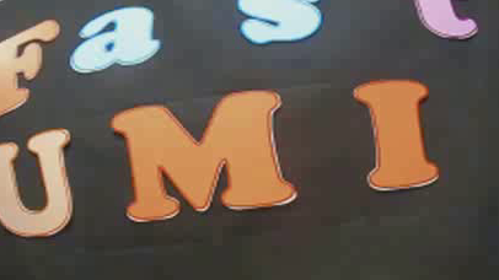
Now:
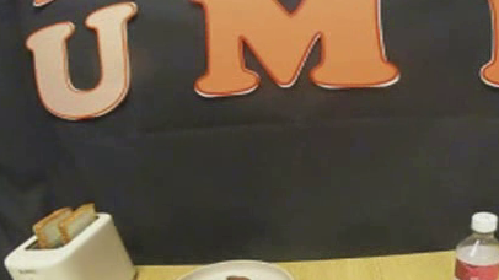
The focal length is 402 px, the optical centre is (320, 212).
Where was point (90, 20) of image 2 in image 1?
[31, 144]
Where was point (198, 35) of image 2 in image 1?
[123, 163]
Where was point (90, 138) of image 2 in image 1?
[44, 251]
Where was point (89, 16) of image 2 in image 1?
[29, 140]
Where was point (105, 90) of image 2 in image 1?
[51, 212]
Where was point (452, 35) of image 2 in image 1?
[339, 145]
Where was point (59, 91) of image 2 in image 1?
[12, 210]
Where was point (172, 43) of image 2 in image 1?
[103, 170]
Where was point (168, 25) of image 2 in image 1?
[98, 151]
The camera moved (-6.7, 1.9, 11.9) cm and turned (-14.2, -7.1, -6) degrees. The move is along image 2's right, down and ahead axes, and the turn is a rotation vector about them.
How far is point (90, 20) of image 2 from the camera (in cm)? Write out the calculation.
In image 1: (31, 144)
Lens distortion: too large to triangulate
Depth: about 59.6 cm
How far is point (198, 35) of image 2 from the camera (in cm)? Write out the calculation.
In image 1: (123, 163)
Lens distortion: too large to triangulate
Depth: about 61.2 cm
